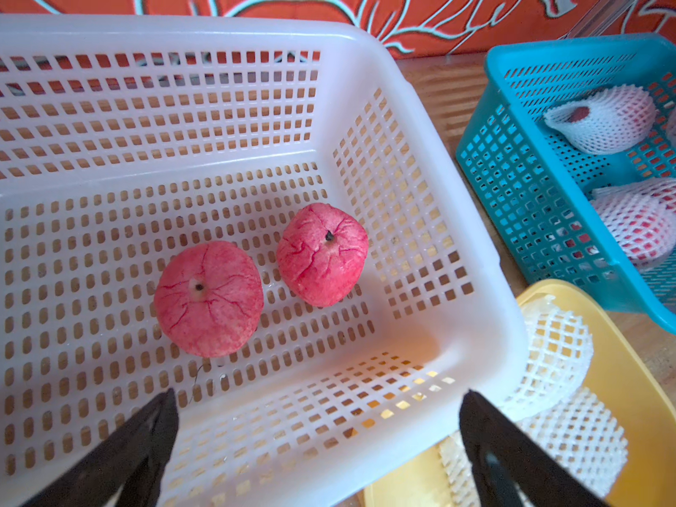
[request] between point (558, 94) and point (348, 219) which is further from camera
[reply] Point (558, 94), it's more distant.
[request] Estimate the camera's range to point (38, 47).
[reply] Approximately 5.8 inches.
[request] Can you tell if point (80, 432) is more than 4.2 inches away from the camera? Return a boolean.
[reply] True
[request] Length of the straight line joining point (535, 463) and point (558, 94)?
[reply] That's roughly 18.1 inches.
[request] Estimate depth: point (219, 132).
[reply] It's roughly 9.4 inches from the lens.
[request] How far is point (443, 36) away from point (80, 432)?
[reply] Somewhere around 22.9 inches.
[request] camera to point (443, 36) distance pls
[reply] Approximately 16.9 inches.
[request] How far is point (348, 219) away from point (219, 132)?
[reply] The distance is about 5.5 inches.
